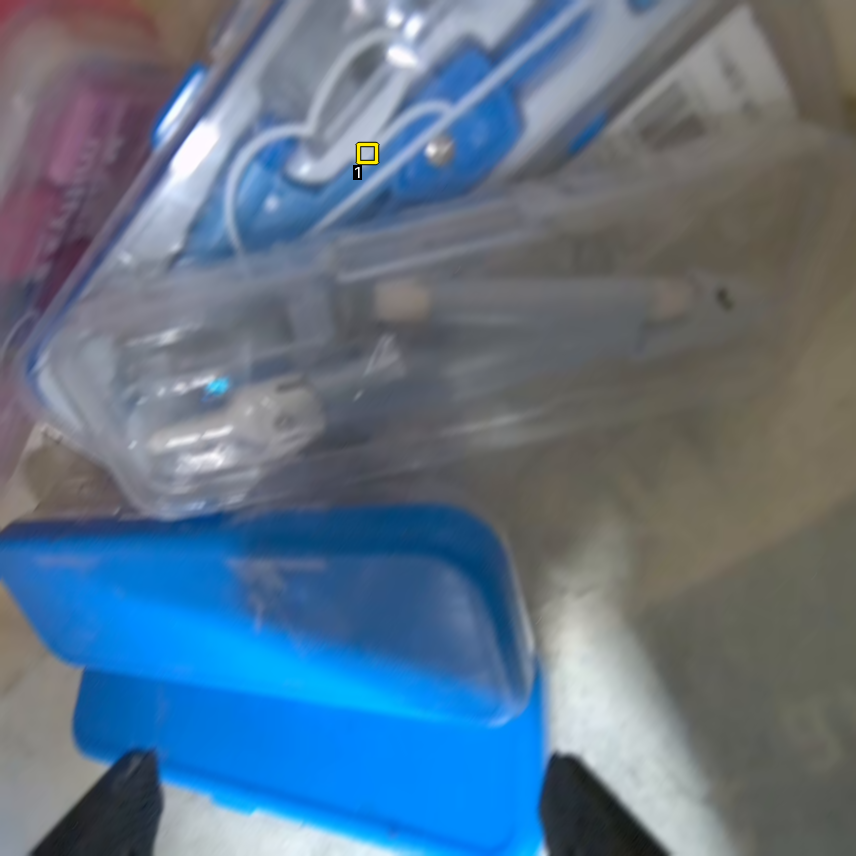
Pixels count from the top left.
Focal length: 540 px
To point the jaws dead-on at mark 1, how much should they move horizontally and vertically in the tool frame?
0.0 cm to the right; 9.2 cm up.
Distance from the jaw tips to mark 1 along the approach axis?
4.7 cm.
